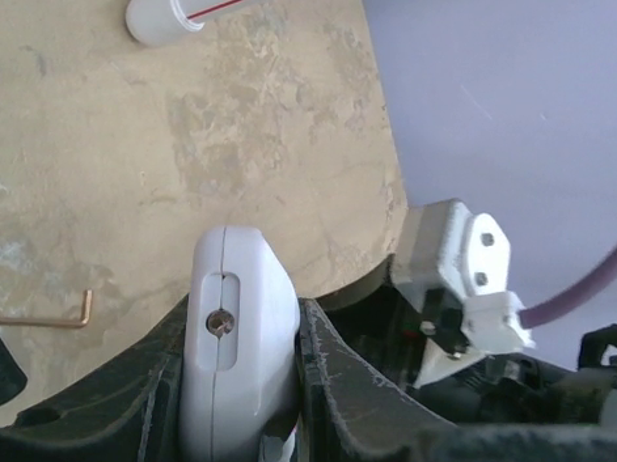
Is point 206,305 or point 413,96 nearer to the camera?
point 206,305

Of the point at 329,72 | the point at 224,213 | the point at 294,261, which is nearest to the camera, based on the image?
the point at 224,213

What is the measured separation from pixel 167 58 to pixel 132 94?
0.154 ft

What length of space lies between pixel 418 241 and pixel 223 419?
0.15 meters

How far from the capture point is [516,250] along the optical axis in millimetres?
769

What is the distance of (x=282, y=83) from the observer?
51.7cm

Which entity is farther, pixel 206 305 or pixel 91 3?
pixel 91 3

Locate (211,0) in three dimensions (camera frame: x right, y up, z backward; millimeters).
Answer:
(-57, 134, -320)

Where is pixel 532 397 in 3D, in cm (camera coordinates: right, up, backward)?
(10.5, -7.8, -27.0)

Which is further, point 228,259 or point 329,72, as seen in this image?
point 329,72

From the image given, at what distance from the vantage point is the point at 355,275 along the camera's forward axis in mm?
612

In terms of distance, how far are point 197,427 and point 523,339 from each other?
15.4 cm

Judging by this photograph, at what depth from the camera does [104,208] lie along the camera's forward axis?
33.5 cm

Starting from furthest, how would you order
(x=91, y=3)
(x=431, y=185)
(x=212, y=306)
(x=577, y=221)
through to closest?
(x=431, y=185), (x=577, y=221), (x=91, y=3), (x=212, y=306)

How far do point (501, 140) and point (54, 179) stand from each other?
57.4 centimetres

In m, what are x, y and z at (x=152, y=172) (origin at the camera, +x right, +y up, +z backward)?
(-0.105, 0.040, -0.371)

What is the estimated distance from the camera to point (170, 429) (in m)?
0.09

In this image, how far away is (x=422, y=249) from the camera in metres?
0.22

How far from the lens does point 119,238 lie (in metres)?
0.34

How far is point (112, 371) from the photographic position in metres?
0.09

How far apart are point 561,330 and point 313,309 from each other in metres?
0.74

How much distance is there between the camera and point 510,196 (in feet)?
2.44

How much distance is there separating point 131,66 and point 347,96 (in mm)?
315
